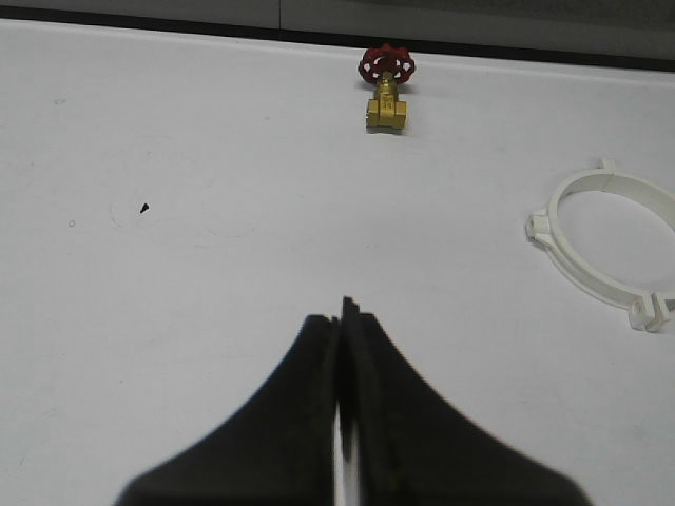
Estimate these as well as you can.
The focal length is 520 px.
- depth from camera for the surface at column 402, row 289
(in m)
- 0.373 m
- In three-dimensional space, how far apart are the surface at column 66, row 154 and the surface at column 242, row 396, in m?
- 0.253 m
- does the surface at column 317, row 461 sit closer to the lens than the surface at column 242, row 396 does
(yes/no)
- yes
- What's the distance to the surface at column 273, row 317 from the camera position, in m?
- 0.352 m
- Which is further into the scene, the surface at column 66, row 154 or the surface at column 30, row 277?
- the surface at column 66, row 154
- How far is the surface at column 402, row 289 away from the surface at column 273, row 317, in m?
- 0.094 m
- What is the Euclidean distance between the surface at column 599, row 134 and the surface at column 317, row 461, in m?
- 0.505 m
